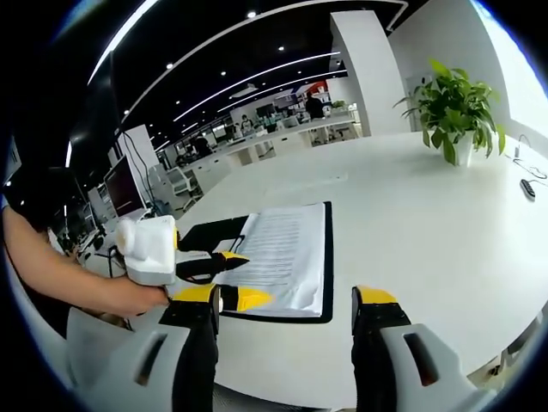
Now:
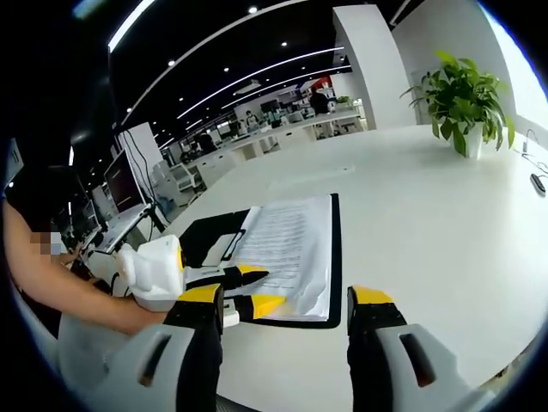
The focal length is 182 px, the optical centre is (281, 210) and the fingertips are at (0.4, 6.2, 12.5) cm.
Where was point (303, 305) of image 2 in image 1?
[298, 302]
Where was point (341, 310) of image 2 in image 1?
[333, 306]
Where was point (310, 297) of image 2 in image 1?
[304, 295]
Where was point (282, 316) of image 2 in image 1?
[278, 313]
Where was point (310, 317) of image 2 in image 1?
[305, 313]
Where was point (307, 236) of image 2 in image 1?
[302, 241]
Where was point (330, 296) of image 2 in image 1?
[323, 294]
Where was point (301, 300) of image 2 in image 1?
[296, 298]
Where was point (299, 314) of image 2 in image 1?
[294, 310]
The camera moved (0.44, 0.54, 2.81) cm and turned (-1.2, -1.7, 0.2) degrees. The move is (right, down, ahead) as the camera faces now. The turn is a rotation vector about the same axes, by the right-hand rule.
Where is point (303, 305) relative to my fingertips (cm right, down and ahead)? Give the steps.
Match in image 1: (298, 302)
Lens distortion: small
Without the rotation = (298, 302) rotated by (1.2, 1.7, -0.2) degrees = (304, 297)
Shift in y = 297 − 305 = -8 px, too small to triangulate
Depth by eye ≈ 19.9 cm
Right of the camera ≈ 2.8 cm
Down from the camera ≈ 11.6 cm
From the fingertips = (right, down, depth) − fingertips = (2.8, 11.6, 19.9) − (0.4, 6.2, 12.5) = (2.4, 5.4, 7.4) cm
Would the fingertips close on that exact spot? no
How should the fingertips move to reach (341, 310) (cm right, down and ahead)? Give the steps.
Match in image 1: (333, 306)
Lens distortion: too large to triangulate
Depth by eye ≈ 18.7 cm
Right of the camera ≈ 7.3 cm
Down from the camera ≈ 12.0 cm
From the fingertips = (right, down, depth) − fingertips = (7.3, 12.0, 18.7) − (0.4, 6.2, 12.5) = (6.9, 5.8, 6.2) cm
Would the fingertips close on that exact spot? no
